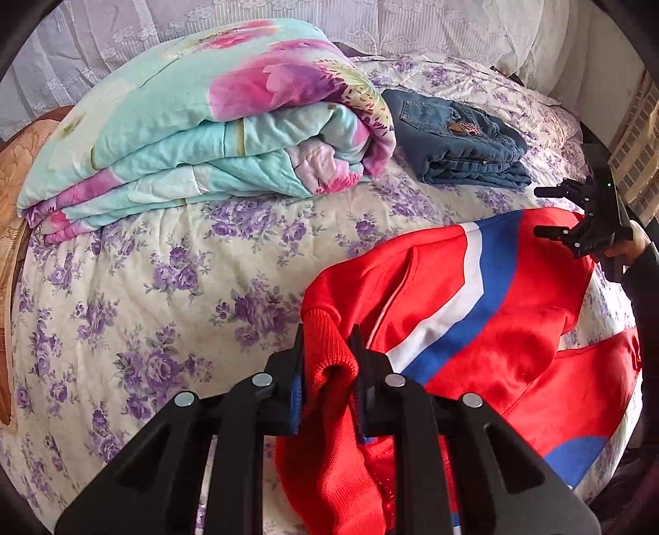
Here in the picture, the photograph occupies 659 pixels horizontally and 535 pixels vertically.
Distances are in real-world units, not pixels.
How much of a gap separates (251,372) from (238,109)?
0.188 metres

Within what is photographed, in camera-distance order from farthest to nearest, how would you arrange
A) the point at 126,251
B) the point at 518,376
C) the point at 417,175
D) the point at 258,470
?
the point at 417,175
the point at 126,251
the point at 518,376
the point at 258,470

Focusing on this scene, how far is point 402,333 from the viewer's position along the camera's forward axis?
156 millimetres

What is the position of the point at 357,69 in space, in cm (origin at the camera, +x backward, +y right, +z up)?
(-20.2, 3.1, 21.0)

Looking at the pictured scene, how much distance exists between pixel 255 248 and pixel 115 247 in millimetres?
143

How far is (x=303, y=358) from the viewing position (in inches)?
3.80

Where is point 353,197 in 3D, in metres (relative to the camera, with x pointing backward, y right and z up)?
(-0.227, 0.024, 0.067)

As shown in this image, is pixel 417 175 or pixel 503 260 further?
pixel 417 175

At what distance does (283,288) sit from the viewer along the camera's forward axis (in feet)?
0.589

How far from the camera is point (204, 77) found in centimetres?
15.0

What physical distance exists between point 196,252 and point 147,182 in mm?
87

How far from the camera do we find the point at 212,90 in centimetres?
14.1

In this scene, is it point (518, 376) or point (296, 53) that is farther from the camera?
point (296, 53)

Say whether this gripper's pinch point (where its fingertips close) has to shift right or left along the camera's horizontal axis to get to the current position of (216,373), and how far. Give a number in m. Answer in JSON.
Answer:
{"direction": "left", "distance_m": 0.072}

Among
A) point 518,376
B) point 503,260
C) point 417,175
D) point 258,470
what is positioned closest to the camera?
point 258,470

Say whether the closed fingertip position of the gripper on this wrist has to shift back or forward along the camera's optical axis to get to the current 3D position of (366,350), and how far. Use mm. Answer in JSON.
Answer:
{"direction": "back", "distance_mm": 33}

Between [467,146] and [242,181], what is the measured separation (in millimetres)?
258

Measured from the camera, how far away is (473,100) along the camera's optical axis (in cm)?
41.7

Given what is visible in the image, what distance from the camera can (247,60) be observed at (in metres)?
0.164

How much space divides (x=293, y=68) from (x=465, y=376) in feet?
0.849

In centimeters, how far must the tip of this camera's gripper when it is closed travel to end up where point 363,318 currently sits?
2.7

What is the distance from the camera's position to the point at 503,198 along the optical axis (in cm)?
29.2

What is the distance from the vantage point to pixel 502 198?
292 millimetres

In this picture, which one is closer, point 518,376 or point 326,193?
point 518,376

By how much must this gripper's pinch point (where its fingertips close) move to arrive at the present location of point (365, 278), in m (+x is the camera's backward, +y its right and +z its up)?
(-0.021, 0.023, 0.030)

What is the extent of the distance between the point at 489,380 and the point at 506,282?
0.114m

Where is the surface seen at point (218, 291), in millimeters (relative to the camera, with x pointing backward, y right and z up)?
(-172, -79, -15)
